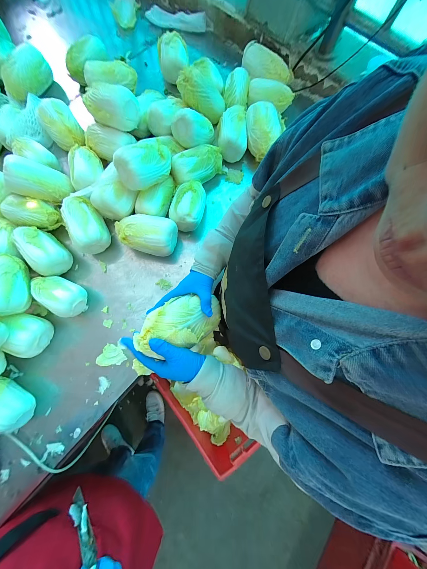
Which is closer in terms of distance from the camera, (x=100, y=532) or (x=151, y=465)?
(x=100, y=532)

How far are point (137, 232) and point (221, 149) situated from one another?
1.265ft

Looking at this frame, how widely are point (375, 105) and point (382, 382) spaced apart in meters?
0.224

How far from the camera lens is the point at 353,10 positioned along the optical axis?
59.6cm

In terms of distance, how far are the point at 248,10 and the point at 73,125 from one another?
2.096ft

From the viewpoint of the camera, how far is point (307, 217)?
0.191 m

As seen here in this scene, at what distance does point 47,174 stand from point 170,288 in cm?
47.1

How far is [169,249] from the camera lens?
56.8 cm

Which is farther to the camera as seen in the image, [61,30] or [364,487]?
[61,30]

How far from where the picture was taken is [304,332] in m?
0.184

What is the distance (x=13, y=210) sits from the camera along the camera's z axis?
0.549 metres

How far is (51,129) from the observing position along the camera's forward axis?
605 millimetres

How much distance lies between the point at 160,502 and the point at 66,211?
1.422 m

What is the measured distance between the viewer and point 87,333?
0.575m

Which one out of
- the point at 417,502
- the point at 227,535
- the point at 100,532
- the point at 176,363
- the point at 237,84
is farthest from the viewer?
the point at 227,535

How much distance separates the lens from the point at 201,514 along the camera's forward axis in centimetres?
108.6

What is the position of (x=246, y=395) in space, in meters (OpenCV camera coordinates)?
(0.052, 0.177, 0.319)

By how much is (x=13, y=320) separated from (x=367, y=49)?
127.2 centimetres

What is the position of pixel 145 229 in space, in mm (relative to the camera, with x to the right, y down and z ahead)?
(-181, -147, 534)

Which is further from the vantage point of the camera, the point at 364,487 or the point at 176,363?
the point at 176,363

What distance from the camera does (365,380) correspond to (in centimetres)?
14.1

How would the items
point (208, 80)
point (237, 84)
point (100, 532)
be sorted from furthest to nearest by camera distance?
point (237, 84) → point (208, 80) → point (100, 532)

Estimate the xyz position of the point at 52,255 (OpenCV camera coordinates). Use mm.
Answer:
(-429, -77, 534)
